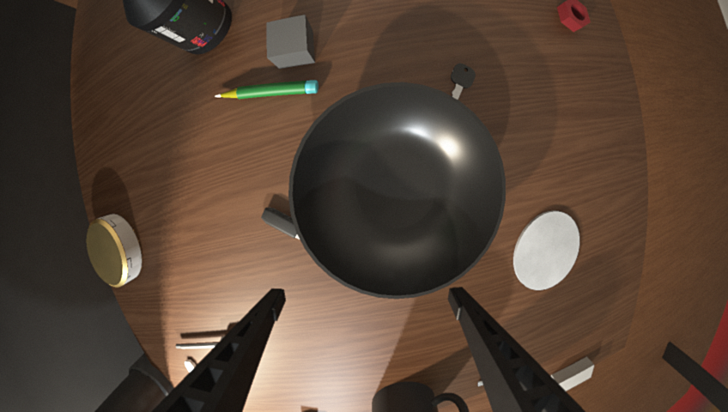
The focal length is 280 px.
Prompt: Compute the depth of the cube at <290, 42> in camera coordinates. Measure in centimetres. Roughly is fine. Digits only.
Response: 19

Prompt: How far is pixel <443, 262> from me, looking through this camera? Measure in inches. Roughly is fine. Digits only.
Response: 9

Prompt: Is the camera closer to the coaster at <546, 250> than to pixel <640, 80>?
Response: yes

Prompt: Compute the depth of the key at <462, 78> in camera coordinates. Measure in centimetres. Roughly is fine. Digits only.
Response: 22

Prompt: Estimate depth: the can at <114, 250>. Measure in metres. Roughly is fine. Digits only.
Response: 0.22

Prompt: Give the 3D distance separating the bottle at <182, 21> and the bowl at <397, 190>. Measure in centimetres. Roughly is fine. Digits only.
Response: 23

